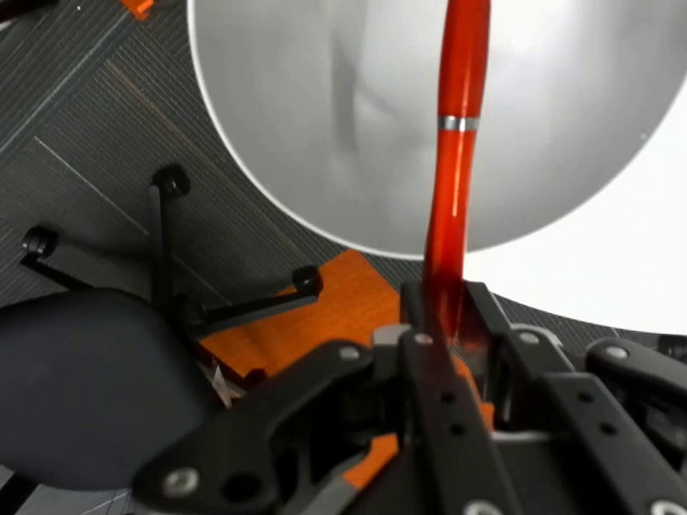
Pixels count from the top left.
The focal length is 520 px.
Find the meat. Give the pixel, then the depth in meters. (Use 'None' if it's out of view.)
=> None
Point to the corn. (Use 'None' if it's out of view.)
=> None
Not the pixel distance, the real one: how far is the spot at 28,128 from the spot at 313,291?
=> About 0.689 metres apart.
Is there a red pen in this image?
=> yep
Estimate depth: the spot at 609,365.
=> I'd say 0.115 metres.
